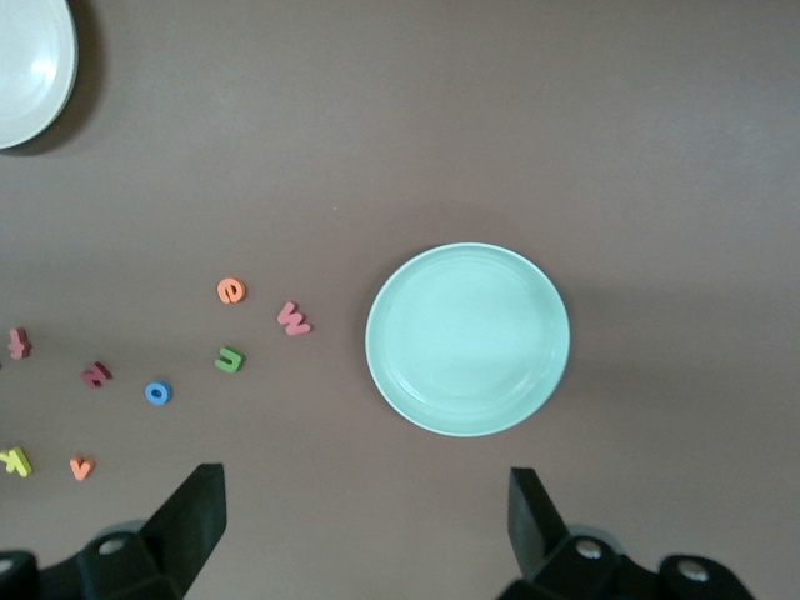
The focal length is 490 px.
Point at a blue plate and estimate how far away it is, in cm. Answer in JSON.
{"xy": [468, 325], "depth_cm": 48.9}
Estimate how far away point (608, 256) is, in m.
0.472
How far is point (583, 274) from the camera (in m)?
0.477
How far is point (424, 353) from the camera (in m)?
0.497
